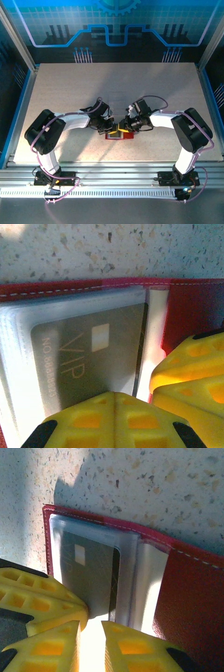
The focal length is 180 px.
Could you estimate how far the holder seen at [199, 602] is from the fingertips of the gripper?
A: 0.05 m
B: 0.10 m

A

